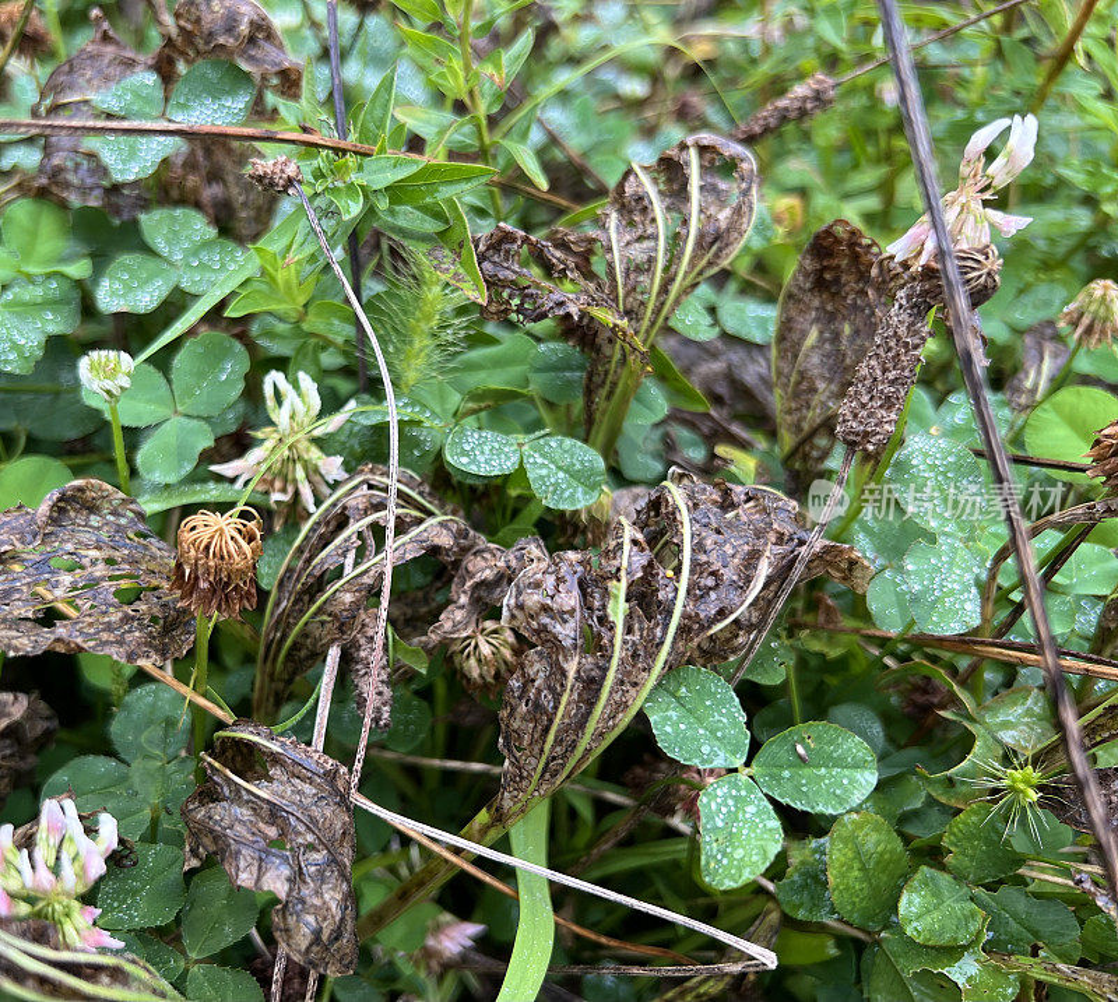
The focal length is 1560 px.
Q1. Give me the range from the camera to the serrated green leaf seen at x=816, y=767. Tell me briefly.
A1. Maybe 24.9 centimetres.

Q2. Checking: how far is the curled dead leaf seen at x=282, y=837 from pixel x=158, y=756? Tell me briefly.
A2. Just about 3.5 centimetres.

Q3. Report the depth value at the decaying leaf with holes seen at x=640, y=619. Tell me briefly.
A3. It's 24.4 centimetres away.

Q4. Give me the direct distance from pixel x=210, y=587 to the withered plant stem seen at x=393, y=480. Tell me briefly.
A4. That's roughly 3.3 centimetres.

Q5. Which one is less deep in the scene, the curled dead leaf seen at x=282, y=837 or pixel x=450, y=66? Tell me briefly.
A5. Going with the curled dead leaf seen at x=282, y=837.

